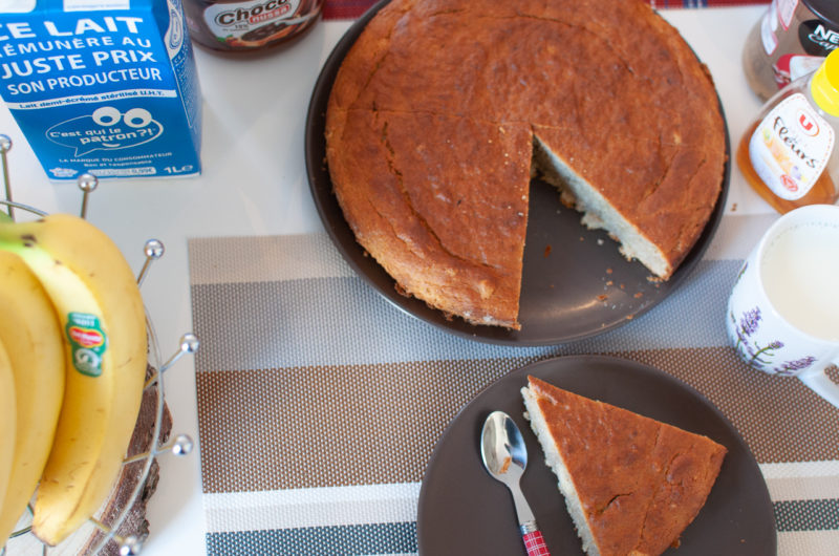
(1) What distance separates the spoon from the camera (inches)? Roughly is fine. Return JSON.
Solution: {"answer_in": 24}
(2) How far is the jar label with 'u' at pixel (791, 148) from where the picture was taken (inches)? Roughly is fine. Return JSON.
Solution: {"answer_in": 26}
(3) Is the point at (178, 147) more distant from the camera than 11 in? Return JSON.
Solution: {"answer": true}
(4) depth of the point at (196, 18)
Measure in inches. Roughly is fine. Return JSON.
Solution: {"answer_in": 25}
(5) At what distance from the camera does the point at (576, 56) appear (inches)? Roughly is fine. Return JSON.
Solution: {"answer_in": 27}
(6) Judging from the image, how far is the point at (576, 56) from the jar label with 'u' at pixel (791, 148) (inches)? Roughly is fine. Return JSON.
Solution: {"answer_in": 6}
